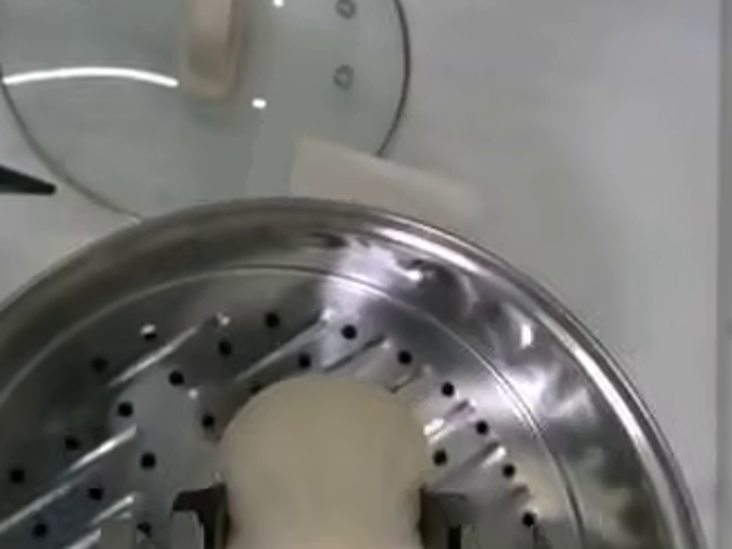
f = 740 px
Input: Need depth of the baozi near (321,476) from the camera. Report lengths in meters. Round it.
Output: Around 0.21m.
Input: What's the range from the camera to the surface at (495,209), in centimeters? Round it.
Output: 53cm from the camera.
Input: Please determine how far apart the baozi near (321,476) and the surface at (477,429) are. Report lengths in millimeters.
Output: It comes to 101mm.
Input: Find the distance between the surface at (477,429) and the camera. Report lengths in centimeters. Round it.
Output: I'd say 30cm.
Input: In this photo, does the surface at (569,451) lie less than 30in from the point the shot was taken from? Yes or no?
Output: yes
